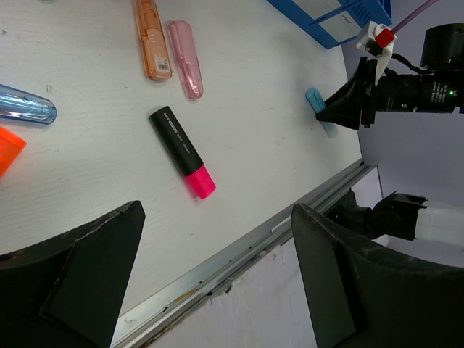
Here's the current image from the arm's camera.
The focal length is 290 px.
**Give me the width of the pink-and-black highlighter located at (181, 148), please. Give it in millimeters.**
24

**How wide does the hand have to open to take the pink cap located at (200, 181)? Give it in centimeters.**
2.4

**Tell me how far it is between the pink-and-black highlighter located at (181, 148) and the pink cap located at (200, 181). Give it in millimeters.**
41

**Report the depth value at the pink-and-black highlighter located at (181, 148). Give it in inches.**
11.6

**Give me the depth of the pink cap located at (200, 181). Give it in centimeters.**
30.9

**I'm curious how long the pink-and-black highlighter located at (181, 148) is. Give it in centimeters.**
10.4

